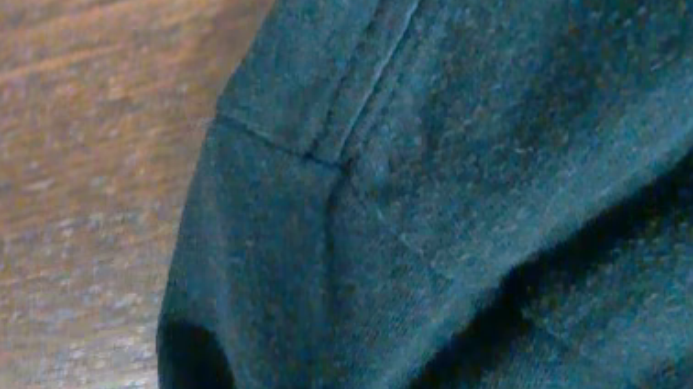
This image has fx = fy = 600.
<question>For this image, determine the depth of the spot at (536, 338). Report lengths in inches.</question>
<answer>Approximately 3.8 in.</answer>
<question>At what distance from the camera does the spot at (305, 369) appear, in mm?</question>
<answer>Approximately 96 mm.</answer>
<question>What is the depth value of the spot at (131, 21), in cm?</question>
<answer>Approximately 9.3 cm.</answer>
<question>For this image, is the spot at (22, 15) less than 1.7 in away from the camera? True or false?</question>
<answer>False.</answer>
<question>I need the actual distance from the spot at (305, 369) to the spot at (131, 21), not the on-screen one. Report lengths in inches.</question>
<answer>Approximately 2.4 in.</answer>
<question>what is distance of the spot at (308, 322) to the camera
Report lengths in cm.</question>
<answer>Approximately 9.6 cm.</answer>
